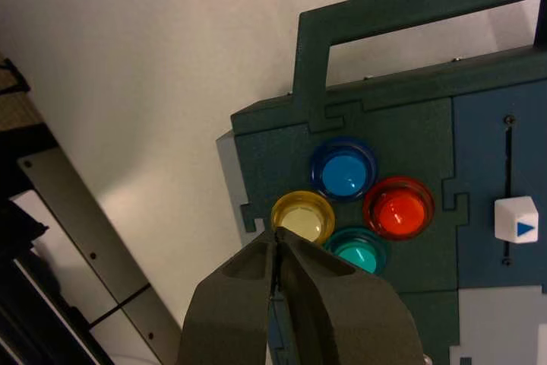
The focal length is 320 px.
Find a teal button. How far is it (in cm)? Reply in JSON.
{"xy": [356, 249], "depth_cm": 16.0}
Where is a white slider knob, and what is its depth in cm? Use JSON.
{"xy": [516, 219], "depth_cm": 13.5}
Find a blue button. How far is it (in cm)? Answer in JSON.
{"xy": [343, 169], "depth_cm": 14.8}
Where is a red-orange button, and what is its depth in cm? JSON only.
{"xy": [398, 209], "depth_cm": 14.8}
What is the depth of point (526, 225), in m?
0.14
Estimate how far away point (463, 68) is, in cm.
13.4
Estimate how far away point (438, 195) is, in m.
0.15
